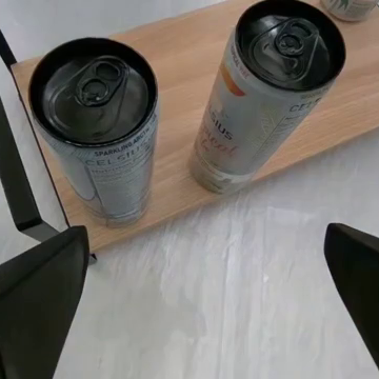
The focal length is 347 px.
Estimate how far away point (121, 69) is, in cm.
15.3
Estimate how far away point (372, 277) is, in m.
0.09
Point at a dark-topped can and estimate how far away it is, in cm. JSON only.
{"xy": [95, 125], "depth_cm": 14.5}
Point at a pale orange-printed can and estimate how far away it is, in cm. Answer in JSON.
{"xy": [266, 95], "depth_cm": 16.4}
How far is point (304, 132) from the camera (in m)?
0.32
